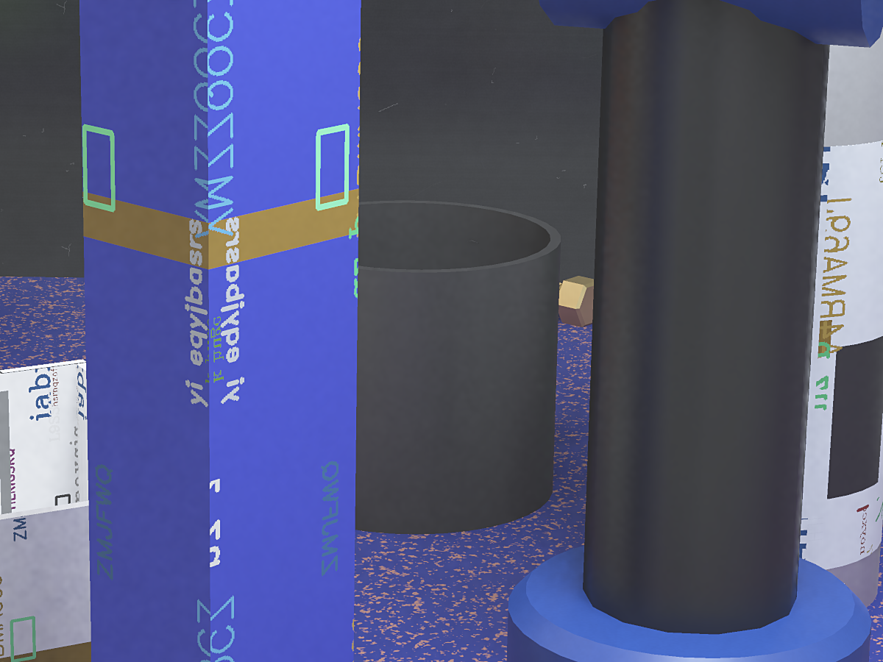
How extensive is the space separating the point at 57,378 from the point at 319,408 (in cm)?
17.5

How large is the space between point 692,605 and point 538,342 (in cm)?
17.5

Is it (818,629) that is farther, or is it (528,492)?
(528,492)

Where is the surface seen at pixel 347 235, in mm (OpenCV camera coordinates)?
(-18, -19, 526)

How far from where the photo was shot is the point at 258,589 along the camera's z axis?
1.730 ft

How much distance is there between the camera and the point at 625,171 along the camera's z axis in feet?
1.892

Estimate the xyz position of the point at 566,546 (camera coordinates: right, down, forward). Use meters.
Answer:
(0.034, 0.060, 0.745)

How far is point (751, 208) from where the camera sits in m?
0.570

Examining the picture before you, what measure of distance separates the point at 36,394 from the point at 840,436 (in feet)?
0.671

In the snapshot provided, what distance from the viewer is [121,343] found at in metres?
0.520

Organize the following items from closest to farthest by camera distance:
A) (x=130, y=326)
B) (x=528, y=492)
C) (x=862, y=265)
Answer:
(x=130, y=326), (x=862, y=265), (x=528, y=492)

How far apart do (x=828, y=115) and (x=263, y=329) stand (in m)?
0.198

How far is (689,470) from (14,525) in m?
0.147

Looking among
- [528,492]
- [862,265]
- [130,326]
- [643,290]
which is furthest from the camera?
[528,492]

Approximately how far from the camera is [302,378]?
52.4cm

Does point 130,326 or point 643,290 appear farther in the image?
point 643,290

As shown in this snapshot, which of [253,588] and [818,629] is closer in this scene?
[253,588]

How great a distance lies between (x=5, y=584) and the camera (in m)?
0.584

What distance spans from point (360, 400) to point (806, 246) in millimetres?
194

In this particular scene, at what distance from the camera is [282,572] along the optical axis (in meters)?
0.531

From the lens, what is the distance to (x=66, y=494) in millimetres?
699

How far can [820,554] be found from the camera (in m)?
0.688

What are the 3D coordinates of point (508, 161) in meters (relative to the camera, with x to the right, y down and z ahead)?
(0.031, -0.077, 1.221)
